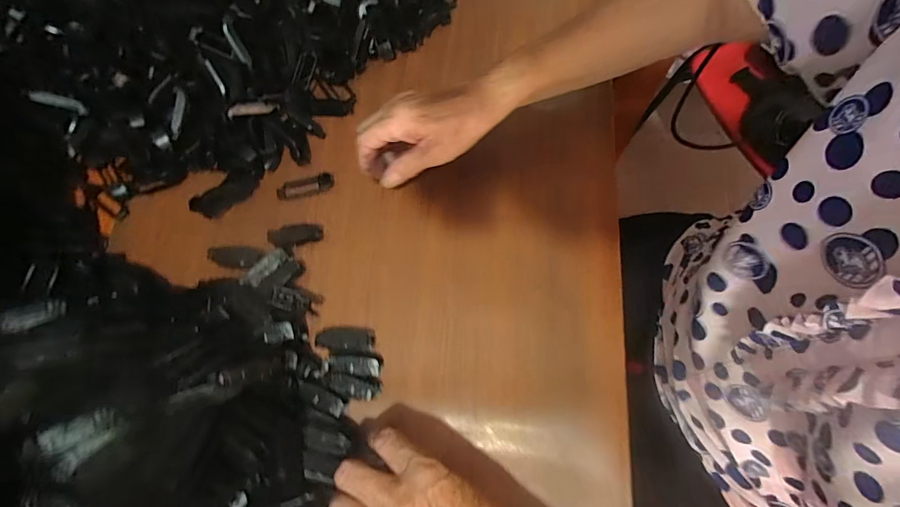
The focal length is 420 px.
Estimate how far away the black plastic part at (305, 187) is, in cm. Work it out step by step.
Edge pixels: (276, 194), (334, 179)
Actual size ≈ 6.0 cm
Size in the image = √((334 − 276)² + (194 − 179)²) = 60 px
Distance from the camera = focal length × actual size ÷ size in the image = 420 × 6.0 ÷ 60 = 42.0 cm
